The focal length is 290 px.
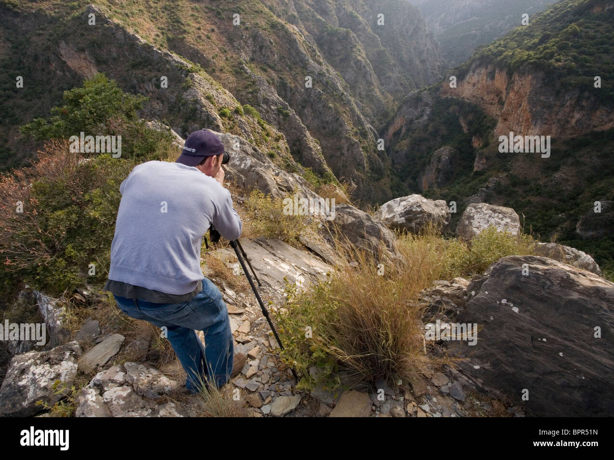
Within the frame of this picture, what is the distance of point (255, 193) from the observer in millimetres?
6260

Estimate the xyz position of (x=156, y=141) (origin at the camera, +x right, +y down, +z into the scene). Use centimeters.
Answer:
(-381, -224, 731)

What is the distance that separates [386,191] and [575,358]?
2325 inches

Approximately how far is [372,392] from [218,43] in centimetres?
4927

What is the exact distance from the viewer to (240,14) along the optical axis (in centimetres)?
4554

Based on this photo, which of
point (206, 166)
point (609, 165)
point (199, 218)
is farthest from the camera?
point (609, 165)

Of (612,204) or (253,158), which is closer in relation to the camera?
(253,158)

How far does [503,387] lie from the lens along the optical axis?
8.24ft

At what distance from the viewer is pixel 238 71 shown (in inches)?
1559

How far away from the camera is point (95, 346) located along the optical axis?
2.94 metres

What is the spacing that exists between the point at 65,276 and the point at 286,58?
5342cm

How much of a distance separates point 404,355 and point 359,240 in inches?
155

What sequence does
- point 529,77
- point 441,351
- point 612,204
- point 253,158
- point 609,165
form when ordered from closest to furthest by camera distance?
point 441,351 → point 253,158 → point 612,204 → point 609,165 → point 529,77

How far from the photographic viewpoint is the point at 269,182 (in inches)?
316

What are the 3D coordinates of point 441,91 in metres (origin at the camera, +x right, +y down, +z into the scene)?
(36.97, -38.00, 78.53)

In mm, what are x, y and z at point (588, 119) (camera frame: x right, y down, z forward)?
(38887, -15290, 39253)

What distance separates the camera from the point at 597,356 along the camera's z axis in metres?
2.35

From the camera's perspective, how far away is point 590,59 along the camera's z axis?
3767 cm

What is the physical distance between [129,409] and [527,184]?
50729 millimetres

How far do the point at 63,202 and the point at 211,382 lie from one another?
363 centimetres

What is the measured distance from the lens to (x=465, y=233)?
445 inches

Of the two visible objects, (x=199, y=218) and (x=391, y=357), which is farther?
(x=391, y=357)

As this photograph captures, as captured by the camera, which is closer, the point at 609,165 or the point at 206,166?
the point at 206,166
